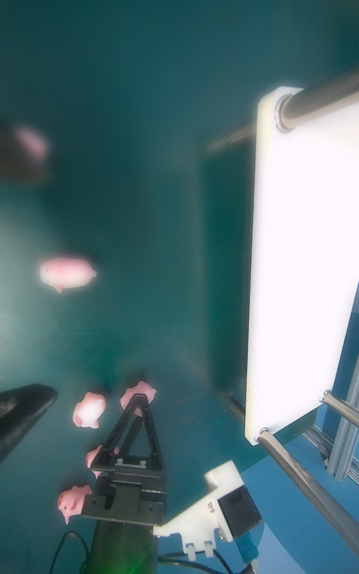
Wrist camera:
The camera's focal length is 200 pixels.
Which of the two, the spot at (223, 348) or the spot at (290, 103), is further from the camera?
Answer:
spot at (223, 348)
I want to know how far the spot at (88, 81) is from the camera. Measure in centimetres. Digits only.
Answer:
17.8
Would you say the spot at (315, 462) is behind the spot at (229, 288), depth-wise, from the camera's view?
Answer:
Yes.
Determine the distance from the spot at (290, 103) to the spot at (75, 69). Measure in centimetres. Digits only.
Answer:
17.4
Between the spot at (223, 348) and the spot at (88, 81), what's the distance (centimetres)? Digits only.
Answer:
37.1
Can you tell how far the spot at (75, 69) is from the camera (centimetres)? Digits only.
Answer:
17.3
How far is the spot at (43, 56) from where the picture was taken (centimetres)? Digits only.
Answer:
16.3
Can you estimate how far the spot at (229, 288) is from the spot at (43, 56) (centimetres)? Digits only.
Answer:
30.5
